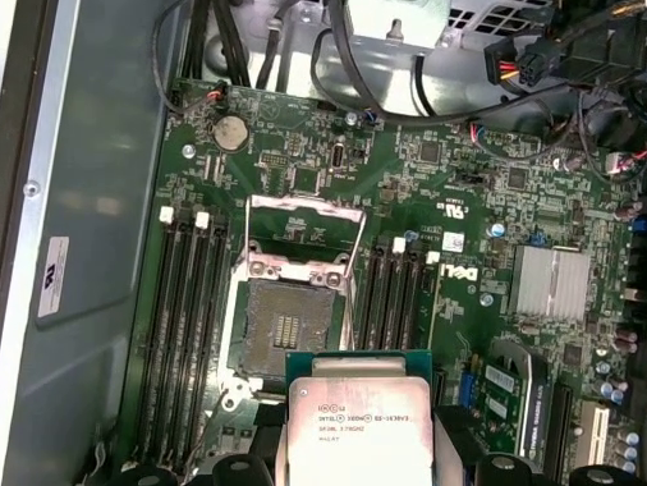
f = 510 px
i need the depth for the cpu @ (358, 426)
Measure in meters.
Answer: 0.141 meters.
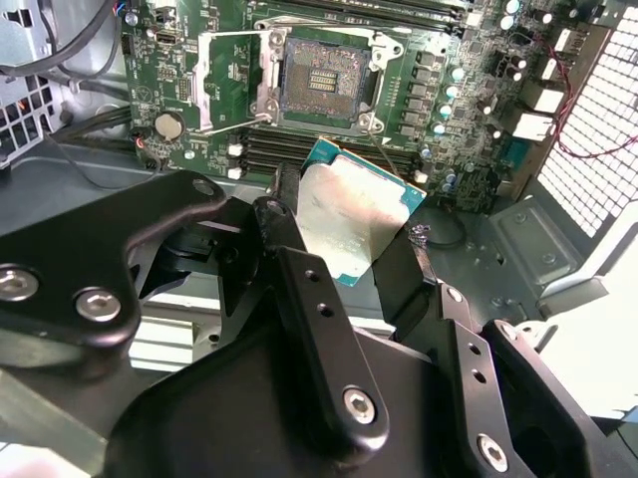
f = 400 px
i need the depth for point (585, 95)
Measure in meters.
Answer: 0.247 meters.
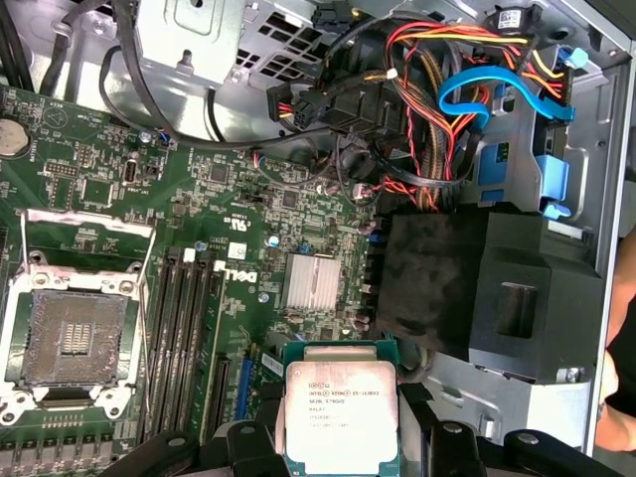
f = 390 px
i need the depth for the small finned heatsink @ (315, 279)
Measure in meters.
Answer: 0.316 meters.
